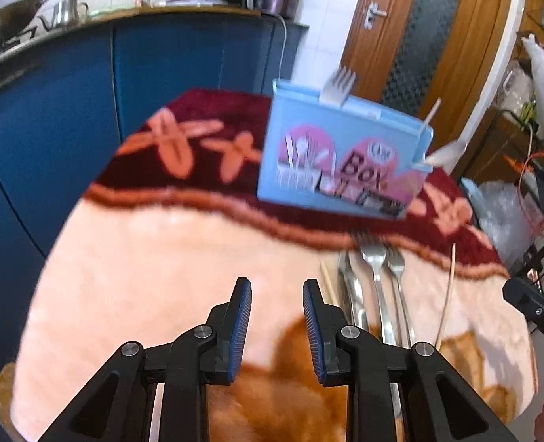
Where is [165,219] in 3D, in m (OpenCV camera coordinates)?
(-0.099, -0.001, 0.213)

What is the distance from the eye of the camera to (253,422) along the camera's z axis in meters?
0.115

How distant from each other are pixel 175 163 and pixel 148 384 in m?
0.256

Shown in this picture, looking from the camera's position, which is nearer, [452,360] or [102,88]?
[452,360]

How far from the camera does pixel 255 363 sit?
5.71 inches

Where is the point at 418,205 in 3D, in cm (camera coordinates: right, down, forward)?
(21.9, -2.4, 31.9)

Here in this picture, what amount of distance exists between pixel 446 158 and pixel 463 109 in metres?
1.359

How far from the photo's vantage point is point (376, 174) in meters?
0.229

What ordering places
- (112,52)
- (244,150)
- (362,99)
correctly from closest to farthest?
(244,150) < (112,52) < (362,99)

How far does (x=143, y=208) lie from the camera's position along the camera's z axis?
0.715 feet

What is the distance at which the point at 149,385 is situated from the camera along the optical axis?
62mm

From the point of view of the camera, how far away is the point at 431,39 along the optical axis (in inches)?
33.28

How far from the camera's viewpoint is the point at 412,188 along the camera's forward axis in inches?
9.57

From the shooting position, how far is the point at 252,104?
0.433 metres

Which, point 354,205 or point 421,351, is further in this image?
point 354,205

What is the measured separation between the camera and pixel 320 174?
23.3 centimetres

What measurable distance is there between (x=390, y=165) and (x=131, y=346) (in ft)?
0.817

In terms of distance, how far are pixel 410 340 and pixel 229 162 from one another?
0.271m

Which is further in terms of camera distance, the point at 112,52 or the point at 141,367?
the point at 112,52

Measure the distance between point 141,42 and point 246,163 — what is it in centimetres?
54.6

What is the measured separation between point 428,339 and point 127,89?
79.8cm

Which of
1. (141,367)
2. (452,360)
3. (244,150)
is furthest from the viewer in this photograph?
(244,150)

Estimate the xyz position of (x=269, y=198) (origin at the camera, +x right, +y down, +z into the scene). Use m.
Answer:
(-0.003, -0.024, 0.260)
